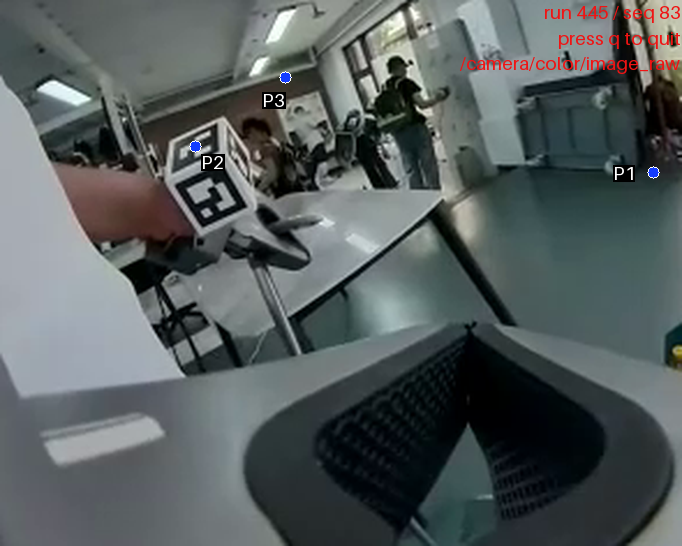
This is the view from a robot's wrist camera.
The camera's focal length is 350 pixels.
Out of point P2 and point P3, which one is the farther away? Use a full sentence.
Of point P2 and point P3, the more remote from the camera is point P3.
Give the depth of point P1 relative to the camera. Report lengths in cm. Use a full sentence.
Point P1 appears at a camera distance of 162 centimeters.
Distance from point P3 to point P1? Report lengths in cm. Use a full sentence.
Measured in 3D, the distance from point P1 to point P3 is 551 centimeters.
